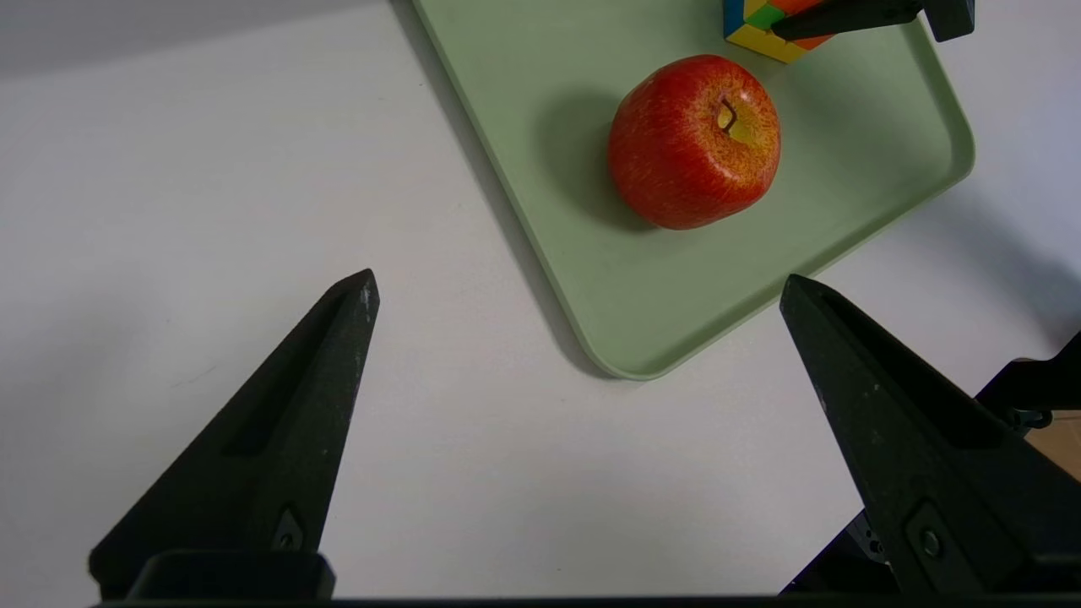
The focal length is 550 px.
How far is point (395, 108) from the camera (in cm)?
25.6
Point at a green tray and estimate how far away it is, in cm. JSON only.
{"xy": [545, 57], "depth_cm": 29.0}
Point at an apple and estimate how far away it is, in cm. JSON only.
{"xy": [696, 127], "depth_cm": 23.1}
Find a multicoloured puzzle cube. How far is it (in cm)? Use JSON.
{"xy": [748, 30], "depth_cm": 33.0}
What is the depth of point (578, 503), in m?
0.26
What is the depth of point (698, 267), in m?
0.30
